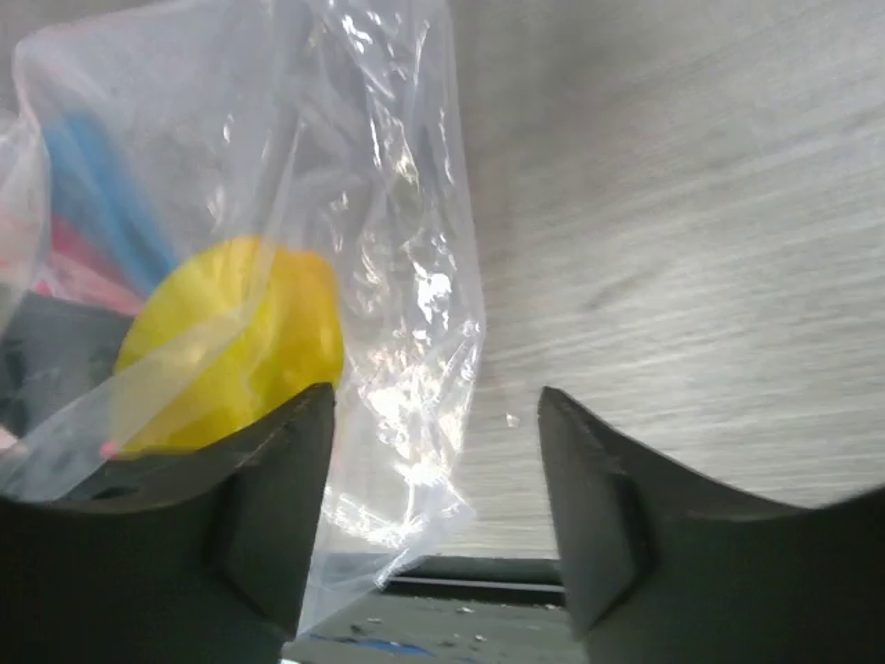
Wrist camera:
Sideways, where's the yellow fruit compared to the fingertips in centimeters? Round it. 5 centimeters to the left
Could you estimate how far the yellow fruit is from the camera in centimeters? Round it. 17 centimeters
